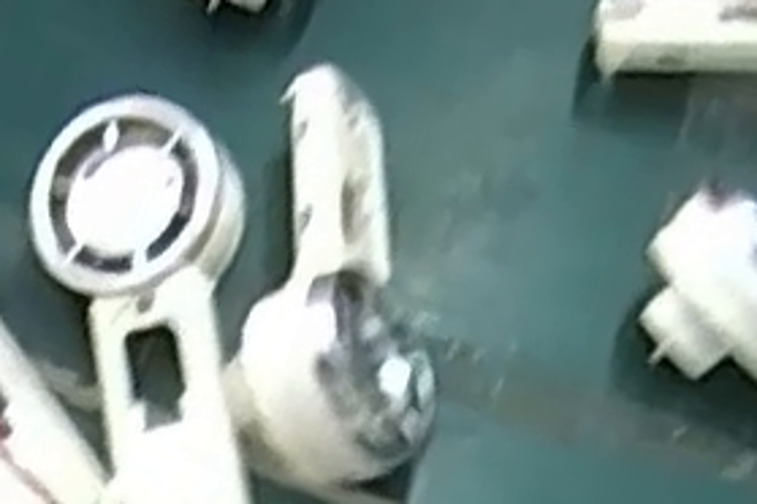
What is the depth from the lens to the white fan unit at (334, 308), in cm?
34.5
